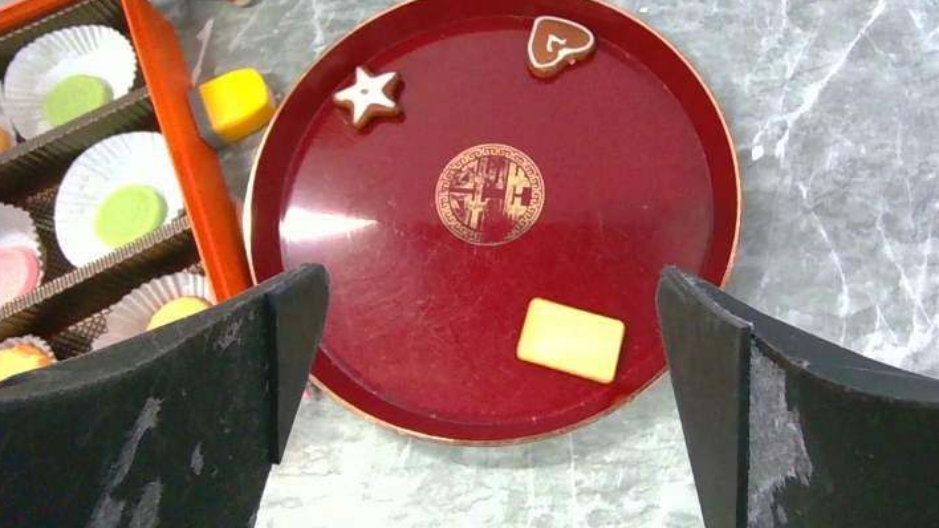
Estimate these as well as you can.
need width of the yellow rectangle near 570,338
Use centimeters. Number only. -> 4
Roughly how long would you say the yellow rectangle near 570,338 is? Use centimeters. Number only. -> 6
Which is at less depth: the red plate near 609,139 or the yellow rectangle near 570,338? -> yellow rectangle
